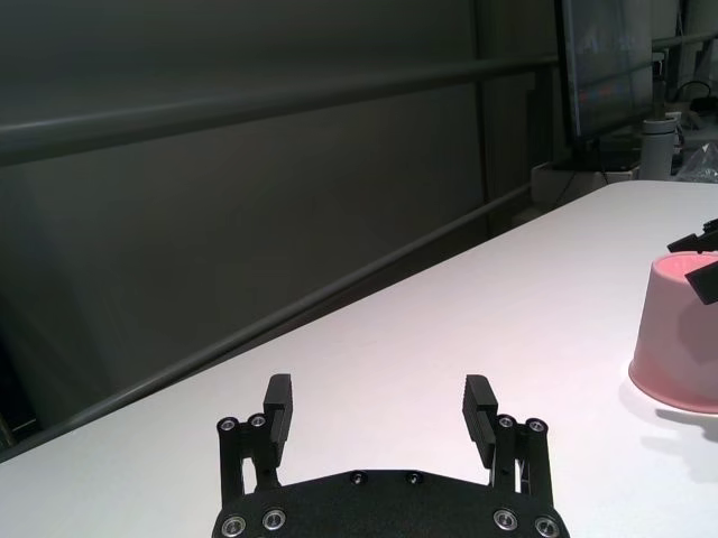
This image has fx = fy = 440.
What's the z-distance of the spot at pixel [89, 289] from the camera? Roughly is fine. 71 cm
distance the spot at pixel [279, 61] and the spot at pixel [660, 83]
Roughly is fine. 152 cm
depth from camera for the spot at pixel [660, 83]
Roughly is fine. 163 cm
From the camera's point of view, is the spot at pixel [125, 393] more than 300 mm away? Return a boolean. true
